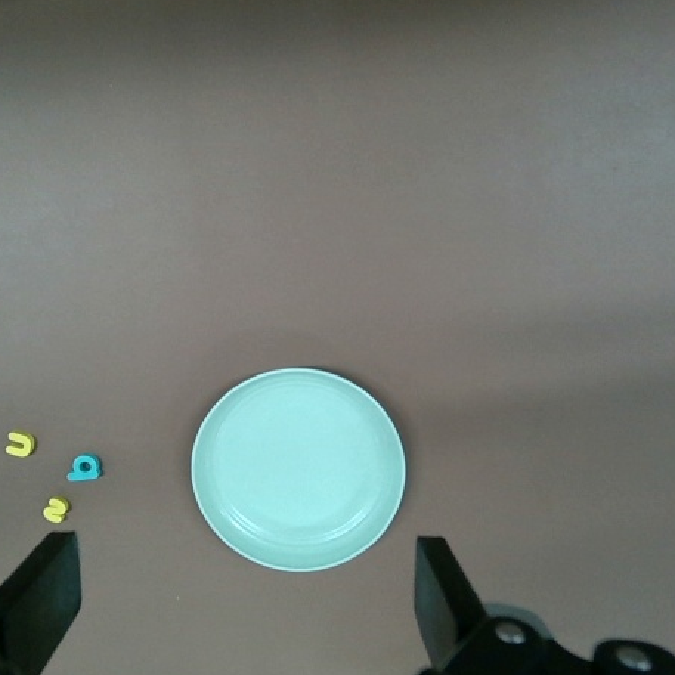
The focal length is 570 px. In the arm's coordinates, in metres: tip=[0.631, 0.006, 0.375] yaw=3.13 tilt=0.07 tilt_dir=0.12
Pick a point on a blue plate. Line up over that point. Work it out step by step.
Blue plate: pixel (297, 460)
Where the gripper would land: (301, 354)
Error right in the image ~ -0.004 m
Error up in the image ~ -0.102 m
Image right, in the arm's axes = (cos(yaw), sin(yaw)) = (cos(3.13), sin(3.13)) = (-1.000, 0.012)
Image up, in the arm's axes = (-sin(yaw), cos(yaw)) = (-0.012, -1.000)
Move = error right * image right + error up * image up = -0.004 * (-1.000, 0.012) + (-0.102) * (-0.012, -1.000) = (0.005, 0.102) m
Target = tip + move = (0.631, 0.006) + (0.005, 0.102) = (0.636, 0.108) m
Distance to move = sqrt(0.005**2 + 0.102**2) = 0.102 m
Already lined up (within 0.02 m)? 0.102 >= 0.02, so no
